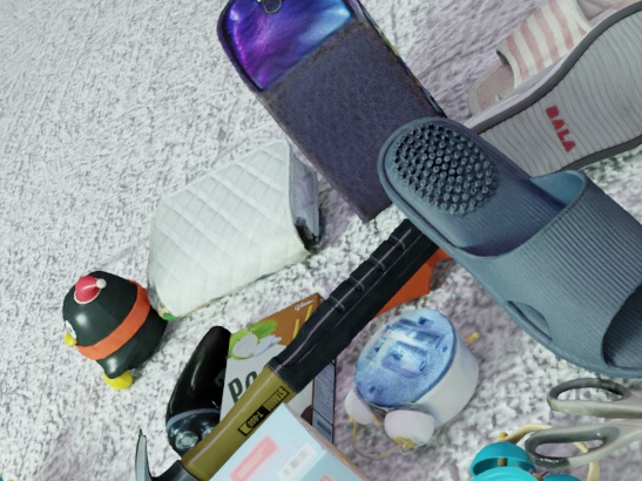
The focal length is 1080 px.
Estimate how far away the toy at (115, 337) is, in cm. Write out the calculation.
Opposite edges: (73, 284), (149, 358)
Physical size ~ 10.9 cm
Apparent size = sqrt((149 - 73)**2 + (358 - 284)**2) = 106 px
Distance = focal length * physical size / apparent size = 1080 * 10.9 / 106 = 111.1 cm
